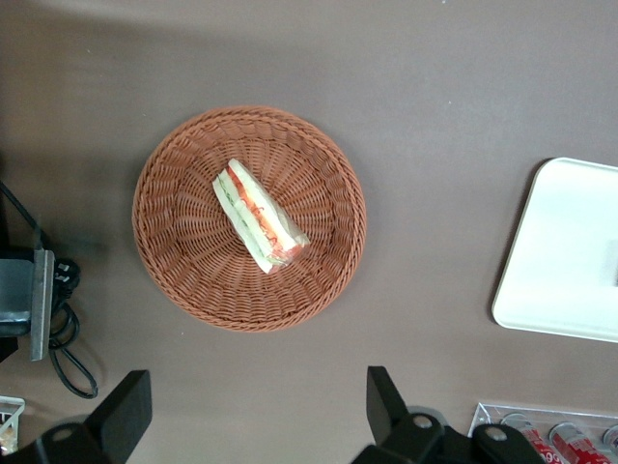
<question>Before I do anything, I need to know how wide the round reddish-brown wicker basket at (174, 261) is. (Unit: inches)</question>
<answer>11.5 inches</answer>
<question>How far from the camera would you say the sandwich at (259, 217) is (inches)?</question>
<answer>16.9 inches</answer>
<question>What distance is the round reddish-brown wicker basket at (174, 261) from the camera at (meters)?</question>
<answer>0.510 meters</answer>
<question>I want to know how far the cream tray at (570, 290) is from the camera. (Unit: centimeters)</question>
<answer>58.6 centimeters</answer>
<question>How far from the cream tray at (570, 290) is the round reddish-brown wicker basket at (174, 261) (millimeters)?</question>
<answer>602 millimeters</answer>
